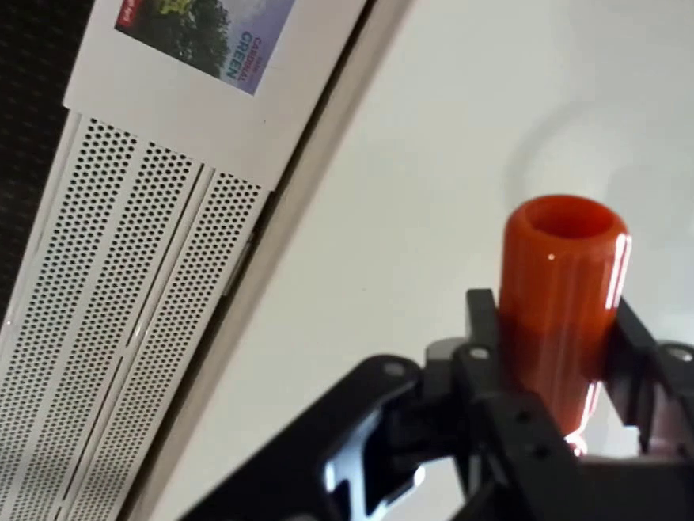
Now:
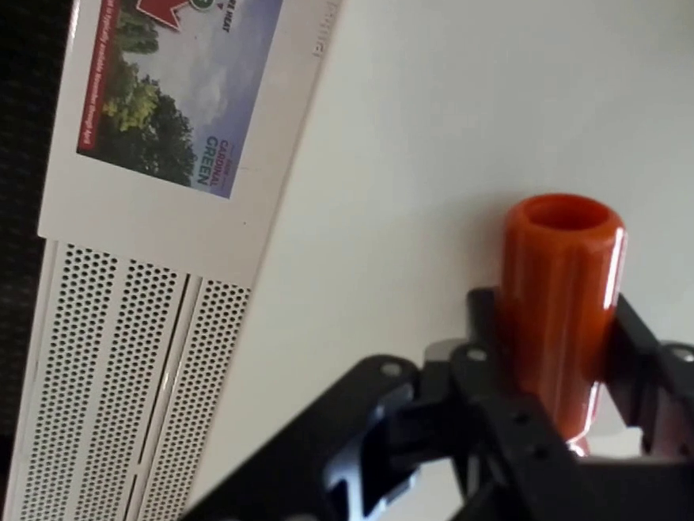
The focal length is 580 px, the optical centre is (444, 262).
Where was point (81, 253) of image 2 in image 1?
[102, 130]
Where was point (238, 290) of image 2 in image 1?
[247, 186]
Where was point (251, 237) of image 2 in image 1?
[268, 135]
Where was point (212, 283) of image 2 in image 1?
[224, 176]
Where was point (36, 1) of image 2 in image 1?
out of view
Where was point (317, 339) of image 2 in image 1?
[387, 186]
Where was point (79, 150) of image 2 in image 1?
[117, 26]
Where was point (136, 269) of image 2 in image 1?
[153, 153]
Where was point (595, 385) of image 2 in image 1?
moved
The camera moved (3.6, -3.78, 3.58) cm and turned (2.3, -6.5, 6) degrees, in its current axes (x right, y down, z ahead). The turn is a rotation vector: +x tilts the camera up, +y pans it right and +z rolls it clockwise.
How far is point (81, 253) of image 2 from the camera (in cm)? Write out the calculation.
Same point in image 1: (102, 130)
Lens distortion: small
Without the rotation = (102, 130) rotated by (-2.3, 6.5, -6) degrees = (178, 192)
Shift in x = 178 − 81 = 97 px
Pixels from centre = 178 − 444 = -266 px
Depth = (focal length × move right − pixels from centre × move ahead) / shift = (580 × 3.6 − (-266) × 3.58) / 97 = (2088 − (-952.28)) / 97 = 3040.28 / 97 = 31.3 cm
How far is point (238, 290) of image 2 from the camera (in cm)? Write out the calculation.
Same point in image 1: (247, 186)
Lens distortion: small
Without the rotation = (247, 186) rotated by (-2.3, 6.5, -6) degrees = (313, 228)
Shift in x = 313 − 238 = 75 px
Pixels from centre = 313 − 444 = -131 px
Depth = (focal length × move right − pixels from centre × move ahead) / shift = (580 × 3.6 − (-131) × 3.58) / 75 = (2088 − (-468.98)) / 75 = 2556.98 / 75 = 34.1 cm
